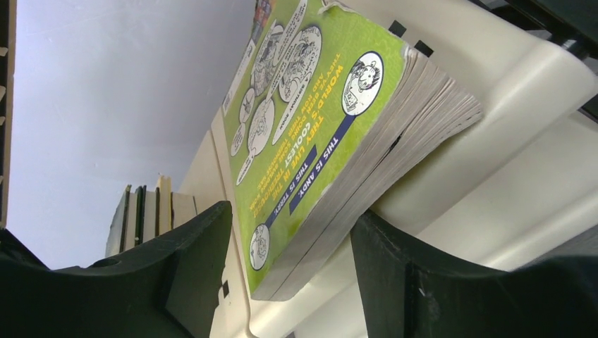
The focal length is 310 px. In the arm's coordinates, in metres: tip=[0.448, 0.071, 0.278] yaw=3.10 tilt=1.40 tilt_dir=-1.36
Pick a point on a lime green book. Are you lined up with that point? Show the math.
Lime green book: pixel (343, 107)
Spot straight below the gripper: (289, 209)
Offset right in the picture ≈ 0.053 m
Offset up in the picture ≈ 0.024 m
Picture right, in the arm's axes = (cos(yaw), sin(yaw)) = (cos(3.10), sin(3.10)) = (-0.999, 0.042)
Picture up, in the arm's axes = (-sin(yaw), cos(yaw)) = (-0.042, -0.999)
Move = offset right × picture right + offset up × picture up = 0.053 × (-0.999, 0.042) + 0.024 × (-0.042, -0.999) = (-0.054, -0.022) m
New position = tip + move = (0.448, 0.071) + (-0.054, -0.022) = (0.394, 0.049) m
Length of the move = √((-0.054)² + (-0.022)²) = 0.058 m
Lined up (within 0.02 m)? 0.058 ≥ 0.02, so no
